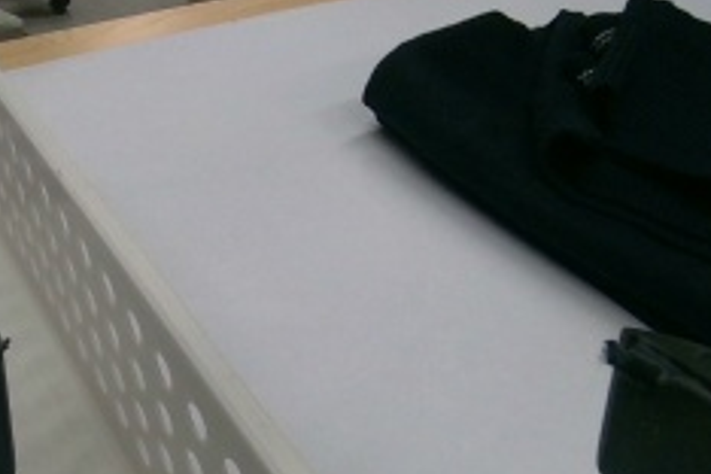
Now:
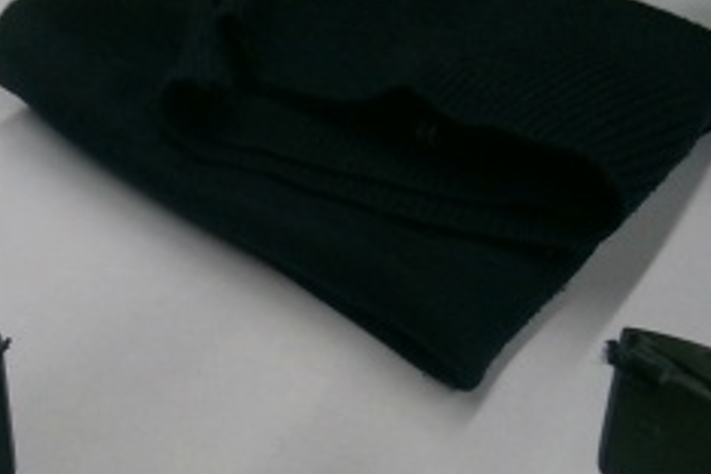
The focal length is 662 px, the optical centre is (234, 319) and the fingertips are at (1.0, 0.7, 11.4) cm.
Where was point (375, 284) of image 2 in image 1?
out of view
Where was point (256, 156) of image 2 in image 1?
[616, 206]
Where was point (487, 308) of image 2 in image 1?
out of view
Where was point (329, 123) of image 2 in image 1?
[678, 192]
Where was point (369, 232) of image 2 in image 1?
out of view
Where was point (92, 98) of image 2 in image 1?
[471, 132]
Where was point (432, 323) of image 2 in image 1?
out of view
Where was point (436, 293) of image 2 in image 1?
out of view
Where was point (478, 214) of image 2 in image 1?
out of view
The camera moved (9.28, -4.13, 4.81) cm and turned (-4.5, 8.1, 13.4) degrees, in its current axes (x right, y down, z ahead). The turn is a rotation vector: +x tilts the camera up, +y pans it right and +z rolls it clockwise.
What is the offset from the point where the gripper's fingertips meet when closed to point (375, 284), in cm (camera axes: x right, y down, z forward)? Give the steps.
Same point in image 1: out of view, so can't triangulate
Depth by eye: about 19.9 cm
Right of the camera = (x - centre x) * depth / focal length = (375 - 234) * 19.9 / 662 = 4.2 cm
Down from the camera = (y - centre y) * depth / focal length = (284 - 319) * 19.9 / 662 = -1.1 cm
Offset = (right, down, depth) - fingertips = (4.2, -1.1, 19.9) - (1.0, 0.7, 11.4) = (3.2, -1.8, 8.5) cm
Between the fingers? no
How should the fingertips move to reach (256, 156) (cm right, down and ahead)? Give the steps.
Same point in image 1: (616, 206)
Lens distortion: small
With the camera's turn undone = (616, 206) rotated by (4.5, -8.1, -13.4) degrees = (467, 89)
Disparity in x = 467 - 256 = 211 px
Pixels from centre = 467 - 234 = 233 px
Depth = (focal length * move right - pixels from centre * move ahead) / disparity = (662 * 9.28 - 233 * 4.81) / 211 = (6143.36 - 1120.73) / 211 = 5022.63 / 211 = 23.8 cm
Right of the camera = (x - centre x) * depth / focal length = (256 - 234) * 23.8 / 662 = 0.8 cm
Down from the camera = (y - centre y) * depth / focal length = (156 - 319) * 23.8 / 662 = -5.9 cm
Offset = (right, down, depth) - fingertips = (0.8, -5.9, 23.8) - (1.0, 0.7, 11.4) = (-0.2, -6.6, 12.4) cm
Between the fingers? no
